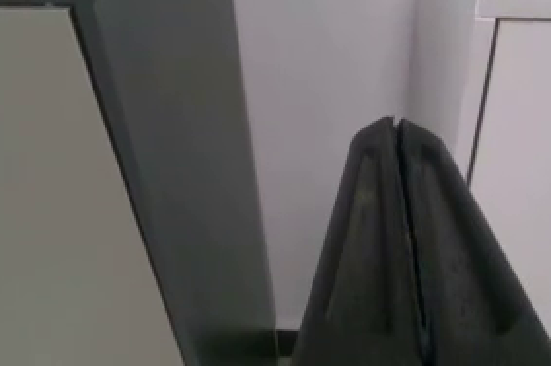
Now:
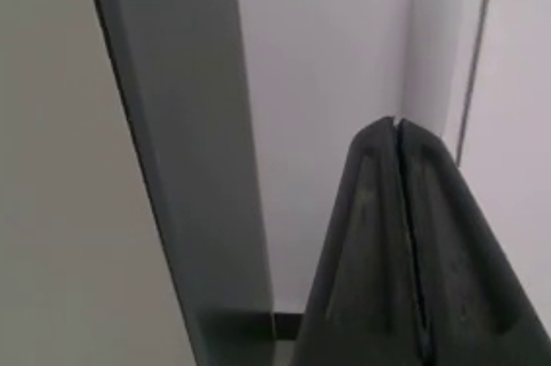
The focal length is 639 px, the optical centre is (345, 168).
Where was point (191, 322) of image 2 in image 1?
[189, 354]
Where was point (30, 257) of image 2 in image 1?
[19, 293]
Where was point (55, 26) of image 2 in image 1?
[36, 60]
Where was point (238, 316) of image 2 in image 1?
[239, 335]
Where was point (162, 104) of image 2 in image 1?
[153, 135]
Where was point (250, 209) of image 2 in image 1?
[250, 227]
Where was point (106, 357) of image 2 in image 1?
out of view
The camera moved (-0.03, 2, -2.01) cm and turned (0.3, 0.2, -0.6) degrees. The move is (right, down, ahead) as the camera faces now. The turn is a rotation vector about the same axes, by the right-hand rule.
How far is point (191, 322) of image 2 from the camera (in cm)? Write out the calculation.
Match in image 1: (189, 354)
Lens distortion: small
Without the rotation = (189, 354) rotated by (-0.3, -0.2, 0.6) degrees = (184, 356)
Disparity in y = 356 - 322 = 34 px
Pixels from centre = 356 - 168 = 188 px
Depth = (focal length · move down - pixels from centre · move ahead) / disparity = (639 · 2 - 188 · (-2.01)) / 34 = (1278 - (-377.88)) / 34 = 1655.88 / 34 = 48.7 cm
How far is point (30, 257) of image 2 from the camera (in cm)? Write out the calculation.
Match in image 1: (19, 293)
Lens distortion: small
Without the rotation = (19, 293) rotated by (-0.3, -0.2, 0.6) degrees = (15, 293)
Disparity in y = 293 - 257 = 36 px
Pixels from centre = 293 - 168 = 125 px
Depth = (focal length · move down - pixels from centre · move ahead) / disparity = (639 · 2 - 125 · (-2.01)) / 36 = (1278 - (-251.25)) / 36 = 1529.25 / 36 = 42.5 cm
